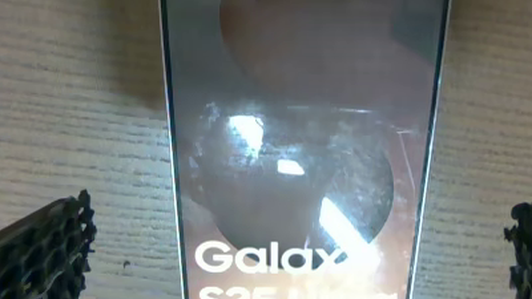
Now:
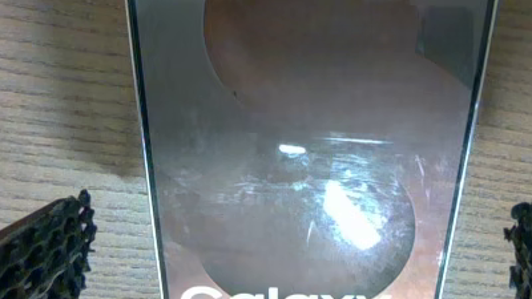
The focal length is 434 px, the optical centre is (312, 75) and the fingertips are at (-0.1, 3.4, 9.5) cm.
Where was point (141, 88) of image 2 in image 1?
[169, 66]
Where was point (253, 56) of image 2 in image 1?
[259, 40]
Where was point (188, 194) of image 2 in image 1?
[203, 157]
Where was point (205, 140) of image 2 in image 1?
[219, 109]
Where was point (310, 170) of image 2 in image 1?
[306, 136]
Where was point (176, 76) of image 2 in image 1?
[197, 56]
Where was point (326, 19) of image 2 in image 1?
[318, 10]
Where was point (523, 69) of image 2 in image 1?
[479, 54]
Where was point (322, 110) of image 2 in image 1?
[315, 86]
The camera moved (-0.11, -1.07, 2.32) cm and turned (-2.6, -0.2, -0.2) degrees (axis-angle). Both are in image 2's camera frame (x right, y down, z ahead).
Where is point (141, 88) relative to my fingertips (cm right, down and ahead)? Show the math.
Match in image 1: (169, 66)
Lens distortion: small
Without the rotation = (169, 66) rotated by (2.6, 0.2, 0.2) degrees = (170, 46)
Shift in y = 46 - 88 = -42 px
Pixels from centre = 46 - 75 = -29 px
Depth = (focal length · move down - pixels from centre · move ahead) / shift = (434 · (-1.07) - (-29) · 2.32) / (-42) = (-464.38 - (-67.28)) / (-42) = -397.1 / (-42) = 9.5 cm
Right of the camera = (x - centre x) · depth / focal length = (141 - 312) · 9.5 / 434 = -3.7 cm
Down from the camera = (y - centre y) · depth / focal length = (88 - 75) · 9.5 / 434 = 0.3 cm
From the fingertips = (right, down, depth) - fingertips = (-3.7, 0.3, 9.5) - (-0.1, 3.4, 9.5) = (-3.6, -3.1, 0.0) cm
Would closing now pinch that exact spot? no
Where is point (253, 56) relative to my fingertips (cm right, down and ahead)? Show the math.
Match in image 1: (259, 40)
Lens distortion: small
Without the rotation = (259, 40) rotated by (2.6, 0.2, 0.2) degrees = (260, 20)
Shift in y = 20 - 56 = -36 px
Pixels from centre = 20 - 75 = -55 px
Depth = (focal length · move down - pixels from centre · move ahead) / shift = (434 · (-1.07) - (-55) · 2.32) / (-36) = (-464.38 - (-127.6)) / (-36) = -336.78 / (-36) = 9.4 cm
Right of the camera = (x - centre x) · depth / focal length = (253 - 312) · 9.4 / 434 = -1.3 cm
Down from the camera = (y - centre y) · depth / focal length = (56 - 75) · 9.4 / 434 = -0.4 cm
From the fingertips = (right, down, depth) - fingertips = (-1.3, -0.4, 9.4) - (-0.1, 3.4, 9.5) = (-1.2, -3.8, -0.1) cm
Would closing now pinch that exact spot? no
